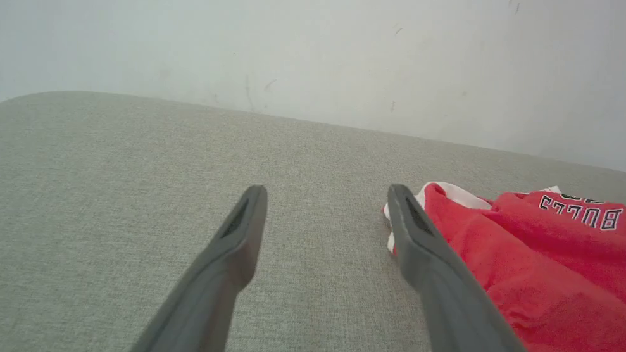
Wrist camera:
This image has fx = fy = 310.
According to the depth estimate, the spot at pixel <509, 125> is 57.3 centimetres from the camera.
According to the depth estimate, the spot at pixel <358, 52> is 50.1 centimetres from the camera.
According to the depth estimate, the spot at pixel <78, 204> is 24.0 centimetres from the camera.
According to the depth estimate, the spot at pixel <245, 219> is 8.9 centimetres from the camera.
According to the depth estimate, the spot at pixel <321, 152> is 34.3 centimetres from the camera.
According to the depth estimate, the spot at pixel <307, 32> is 48.5 centimetres from the camera.
